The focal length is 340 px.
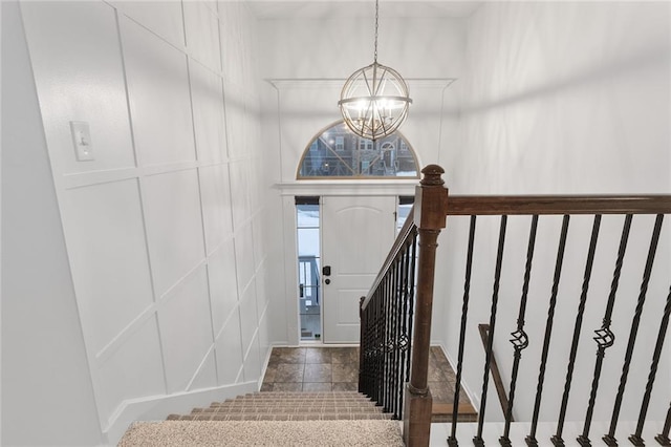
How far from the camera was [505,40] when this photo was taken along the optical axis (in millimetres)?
2875

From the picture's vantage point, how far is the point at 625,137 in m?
1.66

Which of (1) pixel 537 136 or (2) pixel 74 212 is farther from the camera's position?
(1) pixel 537 136

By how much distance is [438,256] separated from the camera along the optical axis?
4336 mm

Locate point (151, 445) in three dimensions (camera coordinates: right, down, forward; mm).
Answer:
(-682, 822, 1245)

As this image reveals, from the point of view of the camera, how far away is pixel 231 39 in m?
2.76

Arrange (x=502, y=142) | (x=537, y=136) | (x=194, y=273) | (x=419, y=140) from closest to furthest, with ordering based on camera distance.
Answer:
(x=194, y=273) → (x=537, y=136) → (x=502, y=142) → (x=419, y=140)

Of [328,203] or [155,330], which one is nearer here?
[155,330]

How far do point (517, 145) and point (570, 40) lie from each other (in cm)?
81

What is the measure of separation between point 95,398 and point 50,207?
70 centimetres

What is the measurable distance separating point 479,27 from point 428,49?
57 centimetres

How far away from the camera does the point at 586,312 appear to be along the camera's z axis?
75.7 inches

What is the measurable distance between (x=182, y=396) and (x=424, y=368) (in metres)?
1.43

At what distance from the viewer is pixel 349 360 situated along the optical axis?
438 centimetres

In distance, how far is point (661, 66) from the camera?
1.47 m

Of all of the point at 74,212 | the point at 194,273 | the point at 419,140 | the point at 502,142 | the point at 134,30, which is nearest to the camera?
the point at 74,212

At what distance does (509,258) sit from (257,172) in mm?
2651

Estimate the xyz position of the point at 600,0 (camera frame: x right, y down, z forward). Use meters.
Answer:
(1.43, -1.20, 1.81)

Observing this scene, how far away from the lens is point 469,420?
3326mm

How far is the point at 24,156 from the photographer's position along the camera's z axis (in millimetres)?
916

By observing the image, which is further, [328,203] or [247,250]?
[328,203]

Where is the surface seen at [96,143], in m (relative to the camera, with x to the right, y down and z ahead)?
(-0.86, -0.29, 1.21)

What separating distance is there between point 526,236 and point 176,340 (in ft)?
8.00
